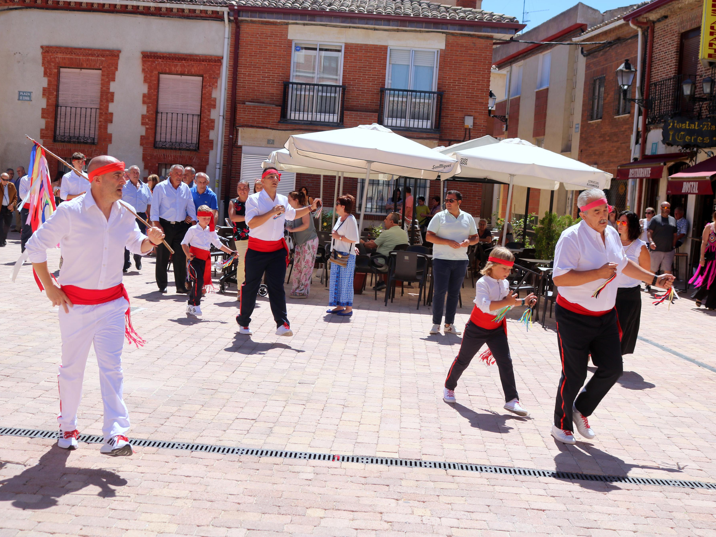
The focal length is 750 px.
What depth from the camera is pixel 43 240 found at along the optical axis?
13.7 feet

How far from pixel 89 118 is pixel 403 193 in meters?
12.7

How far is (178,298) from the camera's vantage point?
10.7 m

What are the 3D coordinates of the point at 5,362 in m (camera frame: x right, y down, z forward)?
(-3.00, 0.80, 6.36)

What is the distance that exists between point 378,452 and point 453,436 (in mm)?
700

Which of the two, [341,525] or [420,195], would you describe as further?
[420,195]

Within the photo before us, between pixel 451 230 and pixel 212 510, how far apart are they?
5.82 metres

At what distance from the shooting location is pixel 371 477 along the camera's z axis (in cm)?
437

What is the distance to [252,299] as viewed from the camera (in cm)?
813

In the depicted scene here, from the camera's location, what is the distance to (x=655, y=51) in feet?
70.4

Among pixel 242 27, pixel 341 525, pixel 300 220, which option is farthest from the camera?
pixel 242 27

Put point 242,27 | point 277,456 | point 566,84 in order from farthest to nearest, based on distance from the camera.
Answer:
point 566,84, point 242,27, point 277,456

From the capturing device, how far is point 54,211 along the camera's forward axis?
487cm

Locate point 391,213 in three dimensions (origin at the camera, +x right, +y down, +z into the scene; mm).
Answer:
(553, -911, 12327)

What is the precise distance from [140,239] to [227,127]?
18.6 m

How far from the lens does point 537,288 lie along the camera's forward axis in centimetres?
1120

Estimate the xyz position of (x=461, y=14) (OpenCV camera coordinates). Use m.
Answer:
(3.08, -7.58, 22.26)

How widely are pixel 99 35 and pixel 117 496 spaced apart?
2138cm

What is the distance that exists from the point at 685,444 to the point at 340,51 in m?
18.9

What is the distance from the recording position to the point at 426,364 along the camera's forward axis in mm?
7577

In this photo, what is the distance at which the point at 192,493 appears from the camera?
3.96 metres

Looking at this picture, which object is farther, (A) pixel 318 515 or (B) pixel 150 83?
(B) pixel 150 83
